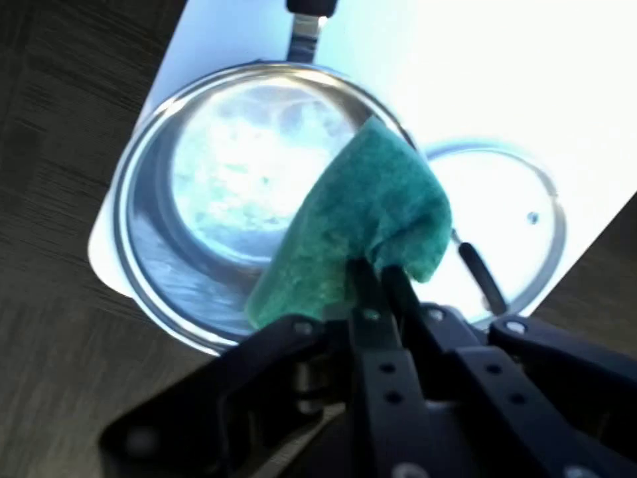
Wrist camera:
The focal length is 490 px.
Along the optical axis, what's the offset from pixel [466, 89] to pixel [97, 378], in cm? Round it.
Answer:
Around 79 cm
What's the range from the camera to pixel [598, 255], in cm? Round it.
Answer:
Around 121 cm
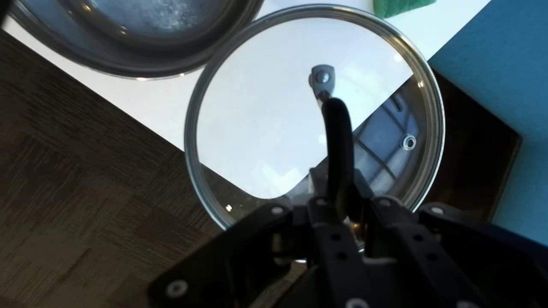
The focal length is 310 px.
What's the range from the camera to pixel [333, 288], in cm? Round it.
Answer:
Around 7 cm
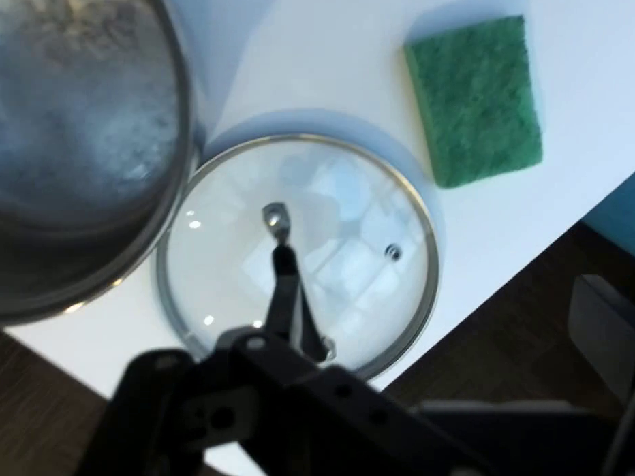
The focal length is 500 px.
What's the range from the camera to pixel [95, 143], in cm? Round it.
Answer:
Around 28 cm
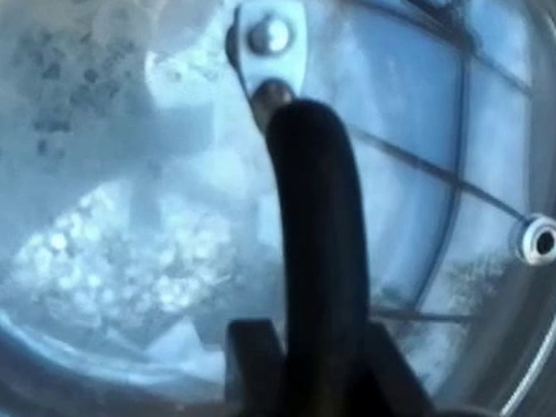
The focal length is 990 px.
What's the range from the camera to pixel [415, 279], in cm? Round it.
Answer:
Around 23 cm
